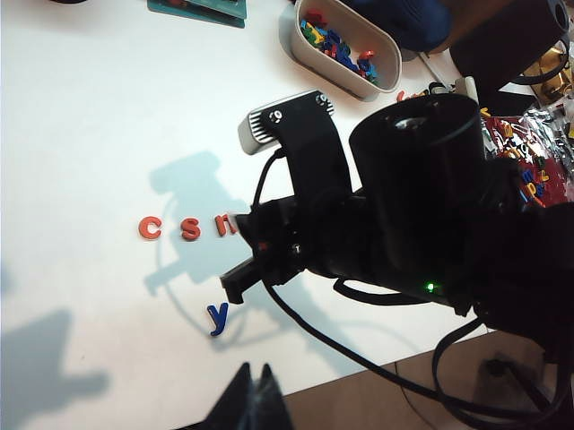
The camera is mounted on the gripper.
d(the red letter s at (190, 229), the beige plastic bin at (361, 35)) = 422 millimeters
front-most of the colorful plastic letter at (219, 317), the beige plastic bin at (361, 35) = the colorful plastic letter
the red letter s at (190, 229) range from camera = 452 millimeters
